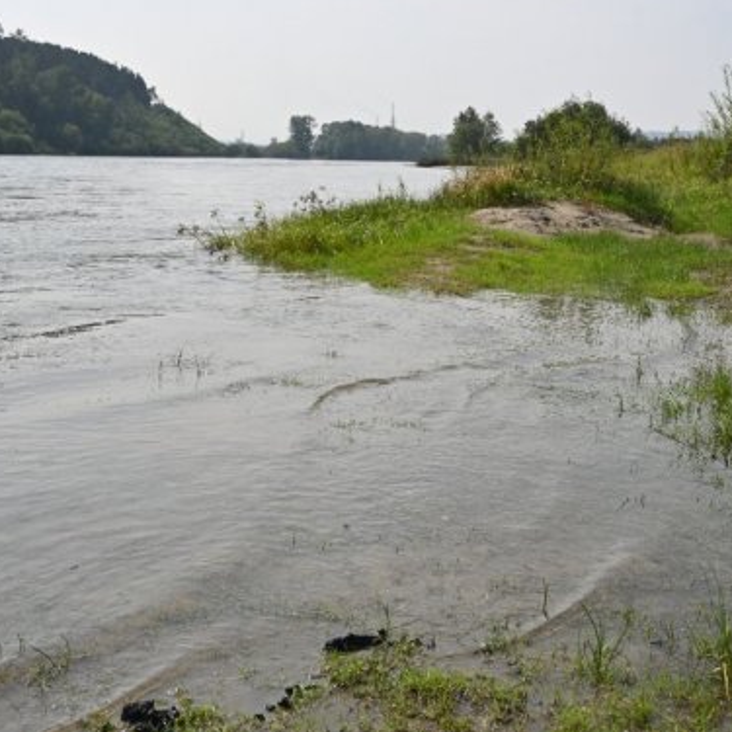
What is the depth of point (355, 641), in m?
5.11
